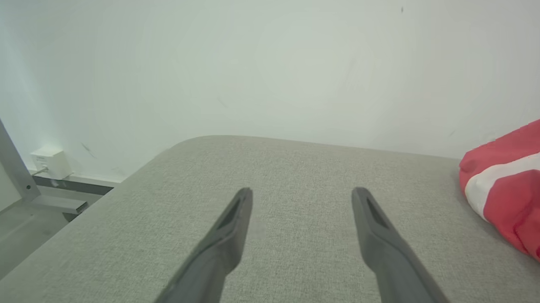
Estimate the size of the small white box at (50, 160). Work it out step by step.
Real size: about 11.0 cm
Edge pixels: (44, 147), (58, 179)
Size in pixels = sqrt((58 - 44)^2 + (179 - 147)^2) = 35 px
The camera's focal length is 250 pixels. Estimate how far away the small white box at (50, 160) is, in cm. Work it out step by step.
Depth = focal length * real size / size in pixels = 250 * 11.0 / 35 = 78.6 cm
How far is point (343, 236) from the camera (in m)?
0.26
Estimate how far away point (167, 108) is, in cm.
65.3
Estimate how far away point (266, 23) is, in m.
0.53
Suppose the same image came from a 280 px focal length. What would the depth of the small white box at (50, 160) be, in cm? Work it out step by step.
Depth = focal length * real size / size in pixels = 280 * 11.0 / 35 = 88.0 cm
